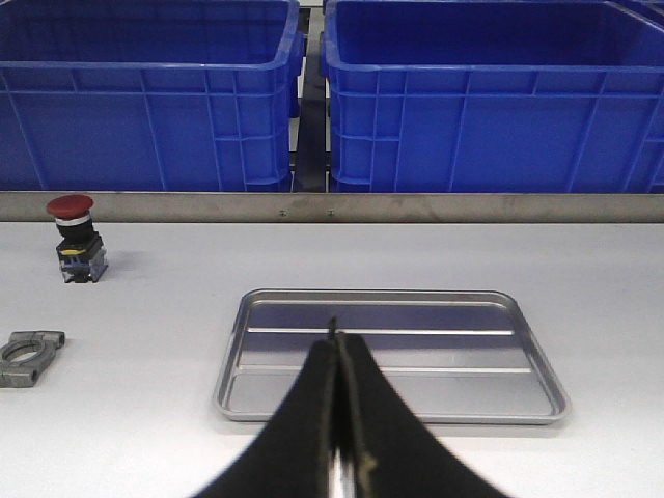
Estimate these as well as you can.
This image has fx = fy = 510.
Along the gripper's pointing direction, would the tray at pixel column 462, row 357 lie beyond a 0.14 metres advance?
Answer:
Yep.
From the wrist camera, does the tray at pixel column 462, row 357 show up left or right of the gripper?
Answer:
Right.
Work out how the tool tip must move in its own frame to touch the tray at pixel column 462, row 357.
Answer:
0.098 metres right, then 0.148 metres down, then 0.228 metres forward.
